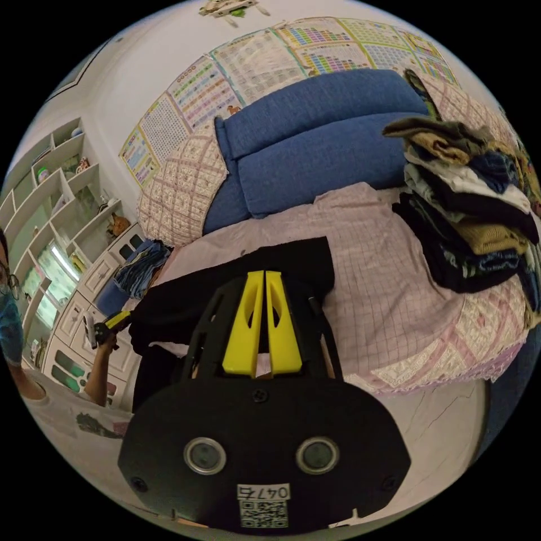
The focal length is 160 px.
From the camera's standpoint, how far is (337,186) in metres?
0.790

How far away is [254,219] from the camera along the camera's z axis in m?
1.146

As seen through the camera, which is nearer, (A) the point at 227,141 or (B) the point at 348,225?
(B) the point at 348,225

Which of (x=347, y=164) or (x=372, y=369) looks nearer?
(x=372, y=369)

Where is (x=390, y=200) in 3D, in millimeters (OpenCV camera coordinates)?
(629, -407, 656)

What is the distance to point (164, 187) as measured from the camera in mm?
1135

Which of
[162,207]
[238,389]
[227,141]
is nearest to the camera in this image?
[238,389]

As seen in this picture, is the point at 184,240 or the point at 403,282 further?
the point at 184,240

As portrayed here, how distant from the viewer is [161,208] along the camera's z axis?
4.153ft

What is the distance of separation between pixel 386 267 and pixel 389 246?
11.1 cm

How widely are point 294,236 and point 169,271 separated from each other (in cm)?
110.7

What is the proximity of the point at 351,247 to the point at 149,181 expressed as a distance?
77.21 inches

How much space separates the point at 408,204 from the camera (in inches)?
20.50

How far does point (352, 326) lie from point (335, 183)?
0.784 metres

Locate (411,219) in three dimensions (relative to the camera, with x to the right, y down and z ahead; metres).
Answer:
(0.560, -0.230, 0.472)

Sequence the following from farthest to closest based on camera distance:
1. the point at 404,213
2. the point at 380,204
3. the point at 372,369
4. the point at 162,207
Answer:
1. the point at 162,207
2. the point at 380,204
3. the point at 404,213
4. the point at 372,369

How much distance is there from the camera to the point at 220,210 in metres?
1.131

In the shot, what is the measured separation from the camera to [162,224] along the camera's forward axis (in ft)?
4.414

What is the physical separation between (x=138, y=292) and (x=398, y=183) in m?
2.207

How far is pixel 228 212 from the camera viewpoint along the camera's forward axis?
1.145 meters

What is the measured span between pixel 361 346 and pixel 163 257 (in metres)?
1.748

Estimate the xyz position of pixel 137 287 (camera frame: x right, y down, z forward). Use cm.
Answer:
(-129.0, 10.7, 117.9)

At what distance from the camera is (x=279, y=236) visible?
838 mm
